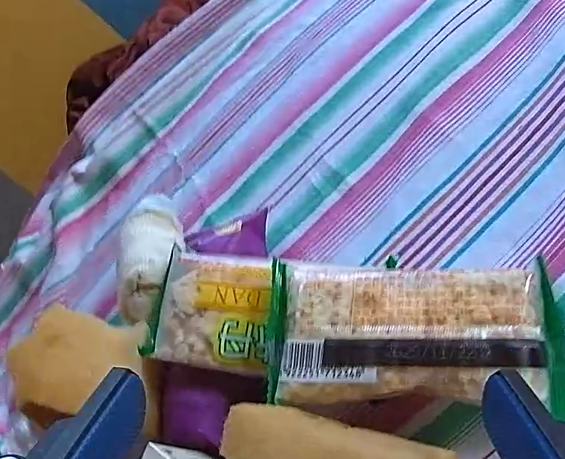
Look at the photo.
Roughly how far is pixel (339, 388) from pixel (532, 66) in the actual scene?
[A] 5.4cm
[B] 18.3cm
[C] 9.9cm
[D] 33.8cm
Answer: [B]
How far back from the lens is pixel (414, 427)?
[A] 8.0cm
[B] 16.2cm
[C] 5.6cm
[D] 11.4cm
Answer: [B]
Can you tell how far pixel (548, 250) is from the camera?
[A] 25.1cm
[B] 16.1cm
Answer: [B]
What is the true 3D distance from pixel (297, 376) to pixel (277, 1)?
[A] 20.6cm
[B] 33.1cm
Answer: [B]
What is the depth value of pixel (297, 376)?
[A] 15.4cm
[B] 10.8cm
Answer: [A]
